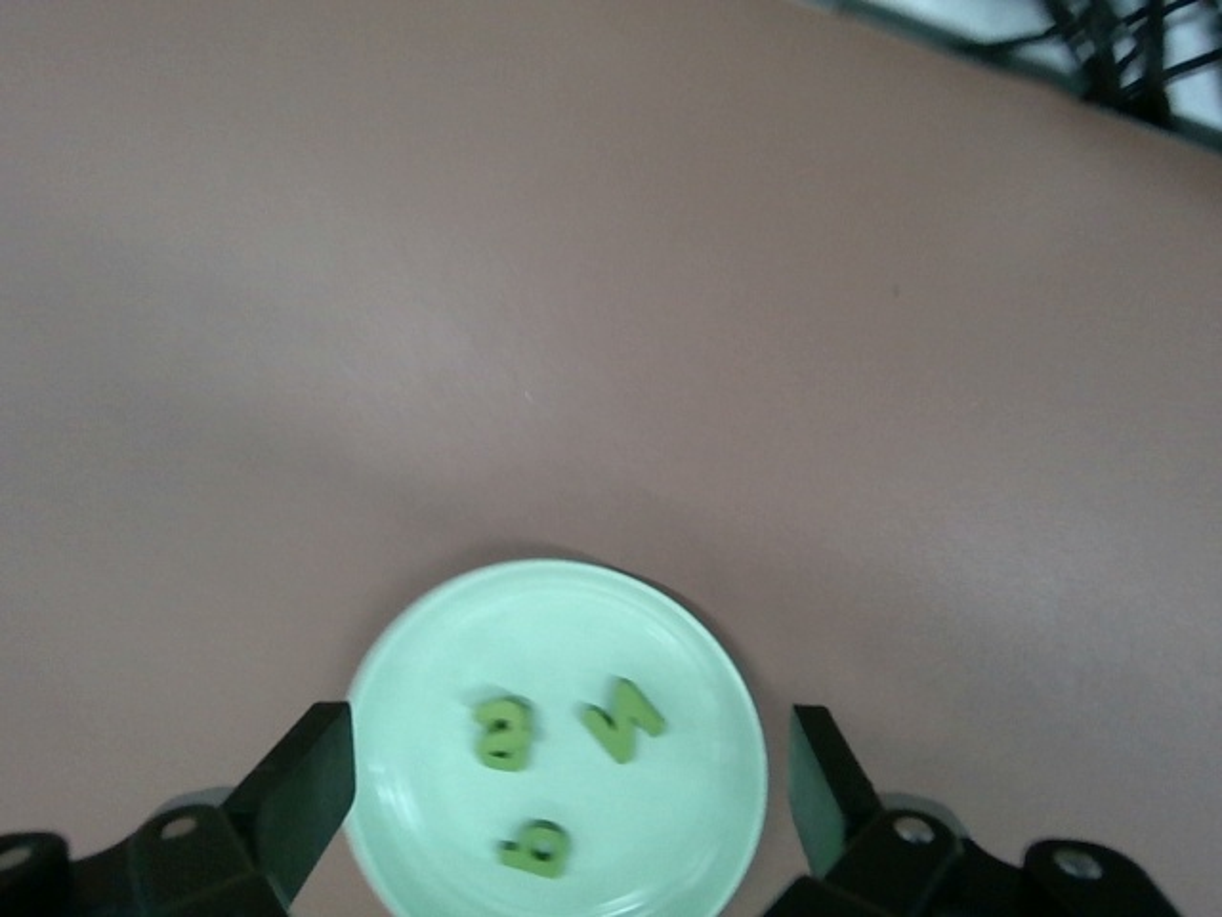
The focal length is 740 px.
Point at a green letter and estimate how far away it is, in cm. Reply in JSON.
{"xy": [613, 726], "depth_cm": 35.9}
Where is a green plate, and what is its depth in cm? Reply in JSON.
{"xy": [642, 835], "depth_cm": 36.0}
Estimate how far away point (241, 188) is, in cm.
37.8
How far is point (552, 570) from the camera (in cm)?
35.1
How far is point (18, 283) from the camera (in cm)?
38.4
